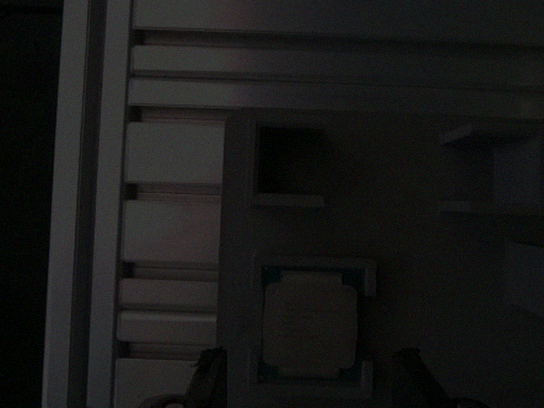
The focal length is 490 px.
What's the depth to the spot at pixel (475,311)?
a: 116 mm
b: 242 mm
b: 242 mm
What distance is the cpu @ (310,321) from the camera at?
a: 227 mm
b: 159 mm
a: 227 mm
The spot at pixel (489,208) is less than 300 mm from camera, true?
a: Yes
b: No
a: Yes
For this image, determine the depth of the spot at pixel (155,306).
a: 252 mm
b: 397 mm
a: 252 mm
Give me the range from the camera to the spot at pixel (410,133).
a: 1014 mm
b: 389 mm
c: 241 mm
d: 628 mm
c: 241 mm
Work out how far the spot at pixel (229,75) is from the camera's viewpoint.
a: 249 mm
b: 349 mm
a: 249 mm
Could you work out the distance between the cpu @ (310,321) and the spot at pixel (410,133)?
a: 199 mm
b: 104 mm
b: 104 mm
